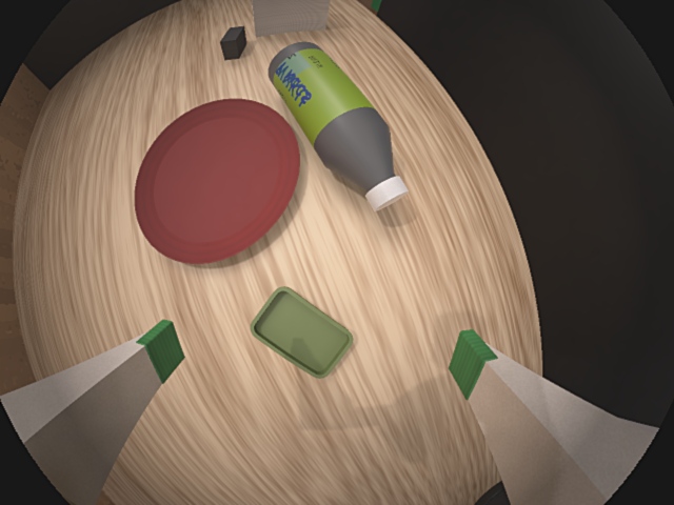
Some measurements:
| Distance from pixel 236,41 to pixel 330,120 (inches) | 8 |
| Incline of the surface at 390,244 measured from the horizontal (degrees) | 0 |
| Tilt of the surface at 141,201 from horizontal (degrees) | 30 |
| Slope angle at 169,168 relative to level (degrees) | 0 |
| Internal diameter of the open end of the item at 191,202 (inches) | 6 |
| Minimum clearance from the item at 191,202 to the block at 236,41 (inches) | 4 |
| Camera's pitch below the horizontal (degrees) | 79 |
